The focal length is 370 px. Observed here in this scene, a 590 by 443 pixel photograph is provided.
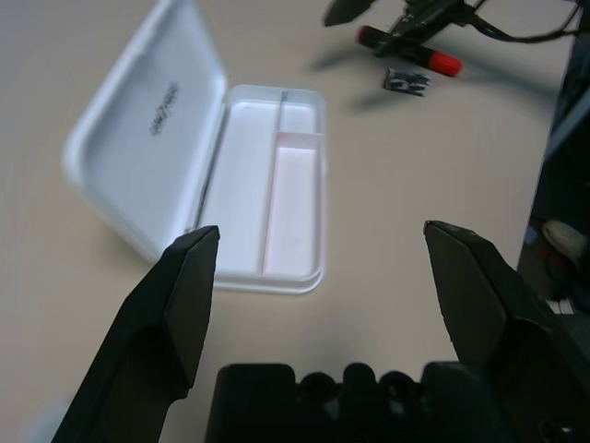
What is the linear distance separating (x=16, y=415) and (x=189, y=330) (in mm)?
150

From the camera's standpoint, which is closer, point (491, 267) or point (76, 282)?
point (491, 267)

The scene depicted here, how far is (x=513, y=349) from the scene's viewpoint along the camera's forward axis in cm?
7.8

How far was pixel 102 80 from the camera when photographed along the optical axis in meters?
0.346

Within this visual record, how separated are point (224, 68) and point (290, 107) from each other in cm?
9.4

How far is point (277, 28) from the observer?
442 millimetres

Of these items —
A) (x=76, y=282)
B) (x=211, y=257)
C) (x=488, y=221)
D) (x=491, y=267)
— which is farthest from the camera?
(x=488, y=221)

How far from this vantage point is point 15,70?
344 mm

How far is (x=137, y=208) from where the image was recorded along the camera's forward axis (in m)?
0.195

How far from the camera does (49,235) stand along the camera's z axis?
23.7 centimetres

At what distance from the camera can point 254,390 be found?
0.206 feet

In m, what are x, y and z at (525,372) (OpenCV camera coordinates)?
(0.048, 0.032, 0.075)

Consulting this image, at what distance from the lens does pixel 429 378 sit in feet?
0.210

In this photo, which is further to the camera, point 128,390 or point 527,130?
point 527,130

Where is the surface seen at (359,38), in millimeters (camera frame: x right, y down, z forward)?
(78, -218, 437)

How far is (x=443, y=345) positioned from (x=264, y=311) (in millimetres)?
107

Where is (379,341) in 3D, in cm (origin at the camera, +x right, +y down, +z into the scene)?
(4.9, 7.0, 21.1)

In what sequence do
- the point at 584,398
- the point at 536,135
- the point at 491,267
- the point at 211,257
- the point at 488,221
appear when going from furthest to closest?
the point at 536,135 → the point at 488,221 → the point at 211,257 → the point at 491,267 → the point at 584,398

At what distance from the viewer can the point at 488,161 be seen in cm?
32.2

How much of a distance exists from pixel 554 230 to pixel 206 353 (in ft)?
4.152

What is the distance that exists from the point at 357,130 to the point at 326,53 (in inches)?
5.32

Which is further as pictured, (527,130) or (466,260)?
(527,130)

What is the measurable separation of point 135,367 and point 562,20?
66.8 cm
